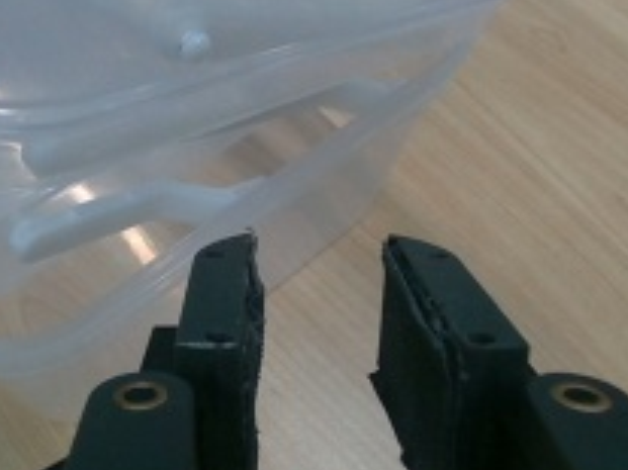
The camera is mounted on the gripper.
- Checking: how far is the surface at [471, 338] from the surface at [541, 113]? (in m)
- 0.271 meters.
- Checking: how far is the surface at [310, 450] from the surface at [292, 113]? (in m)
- 0.165 meters.
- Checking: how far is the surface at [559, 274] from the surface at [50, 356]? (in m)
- 0.211 meters.
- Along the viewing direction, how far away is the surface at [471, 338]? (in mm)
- 83 millimeters.
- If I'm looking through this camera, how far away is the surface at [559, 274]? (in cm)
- 28.9 centimeters.
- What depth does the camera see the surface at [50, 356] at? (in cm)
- 23.9 centimeters.
